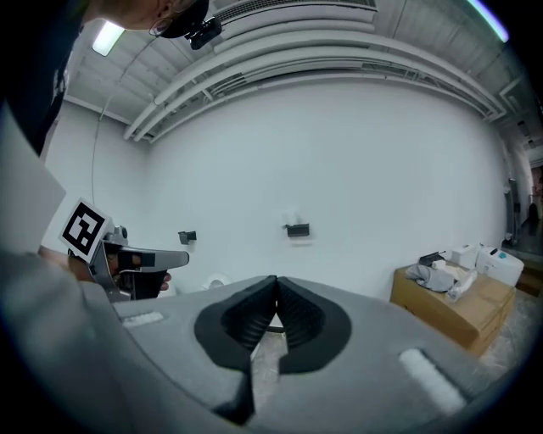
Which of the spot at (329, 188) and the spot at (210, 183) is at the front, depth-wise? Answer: The spot at (329, 188).
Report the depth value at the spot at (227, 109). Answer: 1185 mm.
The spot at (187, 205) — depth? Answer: 1275 mm.
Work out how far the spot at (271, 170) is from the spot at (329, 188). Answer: 489 mm.
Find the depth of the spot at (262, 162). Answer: 1066 mm.
